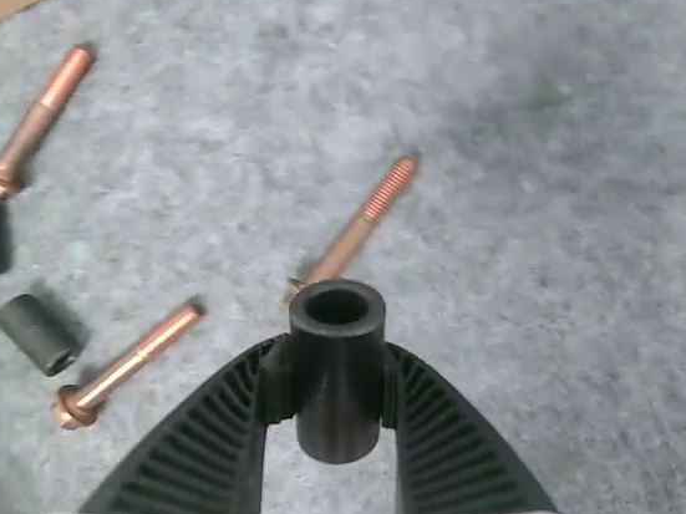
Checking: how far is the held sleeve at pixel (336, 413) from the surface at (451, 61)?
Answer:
154mm
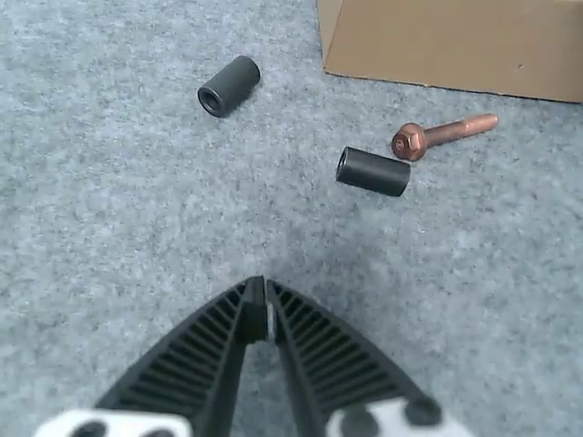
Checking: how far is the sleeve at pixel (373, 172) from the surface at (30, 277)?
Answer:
131mm
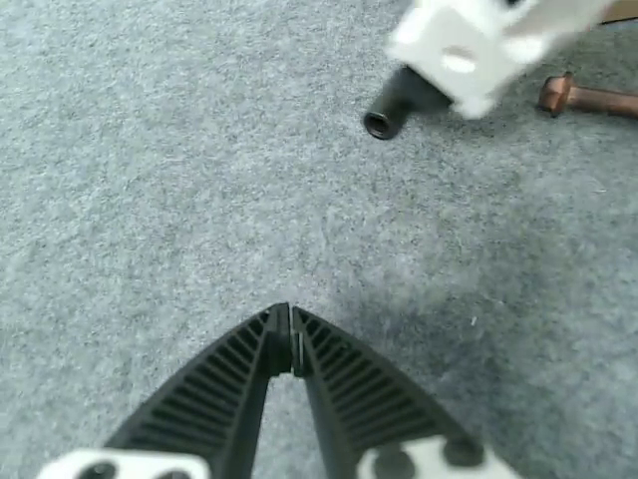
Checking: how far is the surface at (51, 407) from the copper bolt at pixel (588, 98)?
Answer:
225mm
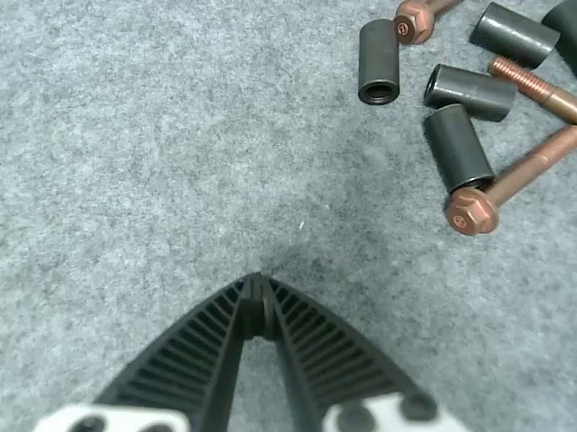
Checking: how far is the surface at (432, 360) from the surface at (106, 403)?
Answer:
121mm
